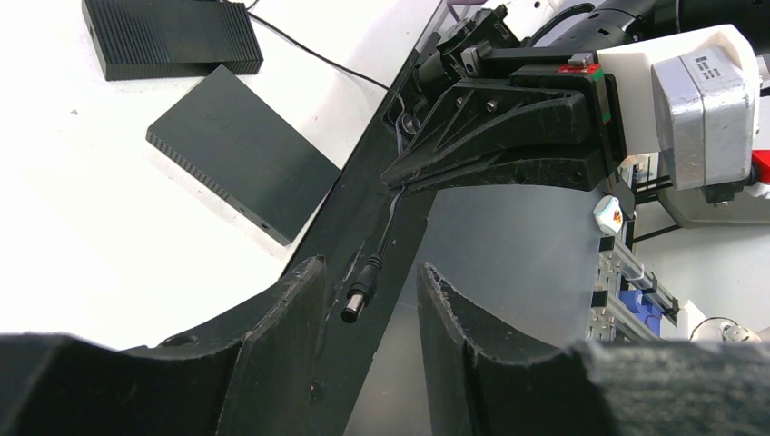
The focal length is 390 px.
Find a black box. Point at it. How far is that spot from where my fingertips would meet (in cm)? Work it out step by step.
Where the fingertips would meet: pixel (369, 267), depth: about 14.9 cm
Black box: pixel (220, 133), depth: about 36.1 cm
Ahead = object depth - fingertip depth = 36.1 - 14.9 = 21.2 cm
Right of the fingertips: about -14.5 cm
Down from the fingertips: about -9.9 cm
Straight-line distance = sqrt(ahead^2 + right^2 + down^2) = sqrt(21.2^2 + (-14.5)^2 + (-9.9)^2) = 27.5 cm
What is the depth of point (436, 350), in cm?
8.7
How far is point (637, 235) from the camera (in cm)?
237.6
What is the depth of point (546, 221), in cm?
67.0
